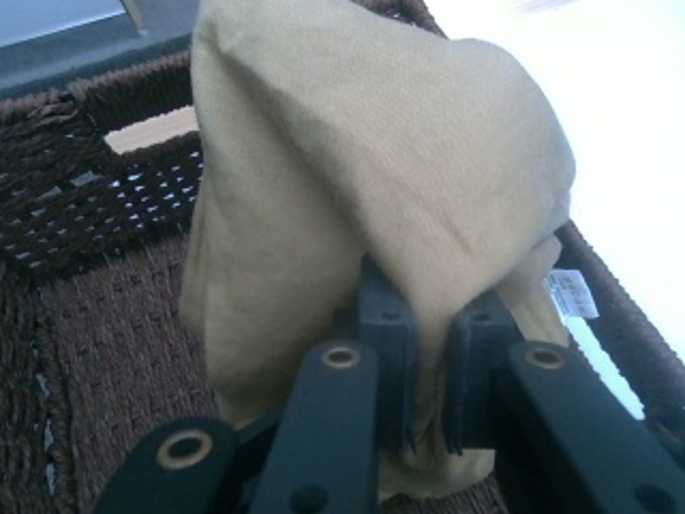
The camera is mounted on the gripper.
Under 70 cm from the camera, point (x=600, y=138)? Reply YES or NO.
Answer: YES.
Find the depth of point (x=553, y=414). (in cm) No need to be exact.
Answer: 6
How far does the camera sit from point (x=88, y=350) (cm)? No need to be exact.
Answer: 27
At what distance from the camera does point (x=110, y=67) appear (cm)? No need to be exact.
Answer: 127
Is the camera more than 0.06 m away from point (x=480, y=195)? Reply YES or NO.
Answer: YES.
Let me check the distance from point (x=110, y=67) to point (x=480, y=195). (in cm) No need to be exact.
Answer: 144
